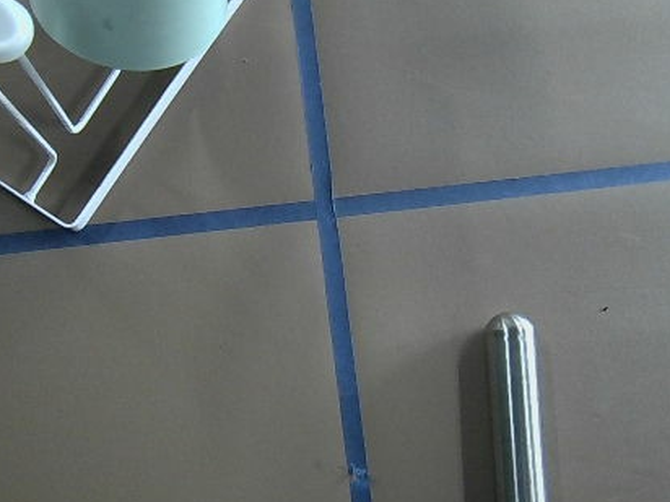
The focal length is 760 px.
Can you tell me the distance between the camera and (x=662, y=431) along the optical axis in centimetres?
38.8

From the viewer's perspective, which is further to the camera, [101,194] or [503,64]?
[503,64]

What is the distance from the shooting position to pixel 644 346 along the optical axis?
1.285 feet

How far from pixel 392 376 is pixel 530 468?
0.079m

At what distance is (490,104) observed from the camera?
39.7 centimetres

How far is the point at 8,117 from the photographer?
36.7 cm

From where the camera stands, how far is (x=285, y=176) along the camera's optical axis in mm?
380

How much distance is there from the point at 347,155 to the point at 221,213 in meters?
0.069

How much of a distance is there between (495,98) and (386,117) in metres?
0.057

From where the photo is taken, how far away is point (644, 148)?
0.403 m

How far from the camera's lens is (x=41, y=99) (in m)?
0.370

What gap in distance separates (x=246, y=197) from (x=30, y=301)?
0.117 metres

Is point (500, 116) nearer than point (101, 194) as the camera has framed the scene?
No

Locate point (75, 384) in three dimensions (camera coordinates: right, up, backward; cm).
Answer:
(-12.5, -6.4, -35.7)

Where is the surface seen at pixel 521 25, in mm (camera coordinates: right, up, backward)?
(95, 115, -403)

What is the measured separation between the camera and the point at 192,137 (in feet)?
1.237

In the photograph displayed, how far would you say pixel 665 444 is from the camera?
387 millimetres

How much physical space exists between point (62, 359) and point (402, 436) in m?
0.171

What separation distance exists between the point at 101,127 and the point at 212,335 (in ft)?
0.379

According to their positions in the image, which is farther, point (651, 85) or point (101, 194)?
point (651, 85)

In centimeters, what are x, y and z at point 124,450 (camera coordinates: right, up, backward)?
(-10.2, -9.7, -35.6)
